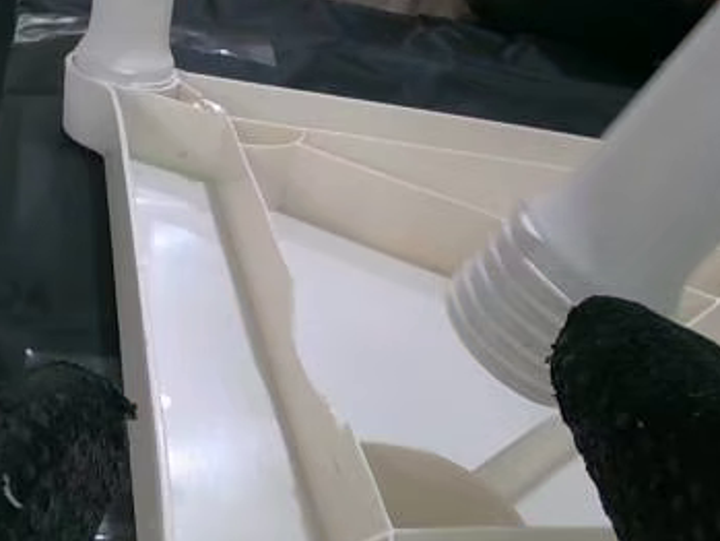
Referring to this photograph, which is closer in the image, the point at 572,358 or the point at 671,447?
the point at 671,447

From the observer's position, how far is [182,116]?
0.384 m

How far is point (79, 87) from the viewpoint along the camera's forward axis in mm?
396

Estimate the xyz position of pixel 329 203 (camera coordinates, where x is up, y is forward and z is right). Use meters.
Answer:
(0.031, 0.392, -0.015)

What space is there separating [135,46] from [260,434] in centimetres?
22.0

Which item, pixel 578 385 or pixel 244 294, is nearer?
pixel 578 385

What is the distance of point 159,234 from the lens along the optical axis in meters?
0.343

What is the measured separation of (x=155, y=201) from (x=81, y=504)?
29.1cm

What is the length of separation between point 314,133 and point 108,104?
0.100 meters

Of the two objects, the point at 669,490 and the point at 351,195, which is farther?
the point at 351,195

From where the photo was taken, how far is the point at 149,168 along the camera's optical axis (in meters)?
0.388

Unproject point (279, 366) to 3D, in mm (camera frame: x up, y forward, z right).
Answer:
(-32, 276, -27)

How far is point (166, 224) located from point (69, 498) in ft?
0.908

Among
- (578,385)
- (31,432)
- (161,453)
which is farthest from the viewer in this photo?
(161,453)

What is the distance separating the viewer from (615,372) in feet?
0.303

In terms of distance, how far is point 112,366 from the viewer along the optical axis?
11.21 inches

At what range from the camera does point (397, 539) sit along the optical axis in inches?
7.45

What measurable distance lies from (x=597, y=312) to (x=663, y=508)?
29 millimetres

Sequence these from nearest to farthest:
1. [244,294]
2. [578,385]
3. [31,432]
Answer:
[31,432] < [578,385] < [244,294]

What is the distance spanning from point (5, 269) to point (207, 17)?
16.21 inches

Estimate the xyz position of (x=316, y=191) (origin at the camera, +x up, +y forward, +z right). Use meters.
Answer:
(0.036, 0.393, -0.020)

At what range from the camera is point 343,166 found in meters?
0.389

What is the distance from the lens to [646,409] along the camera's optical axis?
8.5cm
